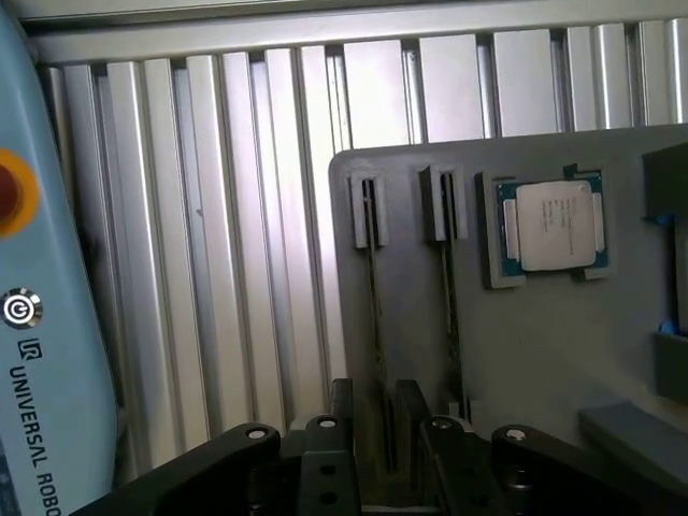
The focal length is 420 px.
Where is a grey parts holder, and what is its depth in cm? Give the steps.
Location: (531, 354)
Edges: (342, 305), (670, 281)
Size in the image = √((670 - 342)² + (305 - 281)²) = 329 px
True size ≈ 17.3 cm
Depth = focal length × true size / size in the image = 420 × 17.3 / 329 = 22.1 cm
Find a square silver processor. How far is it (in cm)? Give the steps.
Location: (553, 220)
Edges: (505, 229), (602, 222)
Size in the image = √((602 - 505)² + (229 - 222)²) = 97 px
True size ≈ 4.9 cm
Depth = focal length × true size / size in the image = 420 × 4.9 / 97 = 21.2 cm
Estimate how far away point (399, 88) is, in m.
0.221
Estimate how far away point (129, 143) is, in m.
0.217
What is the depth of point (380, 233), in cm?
19.2
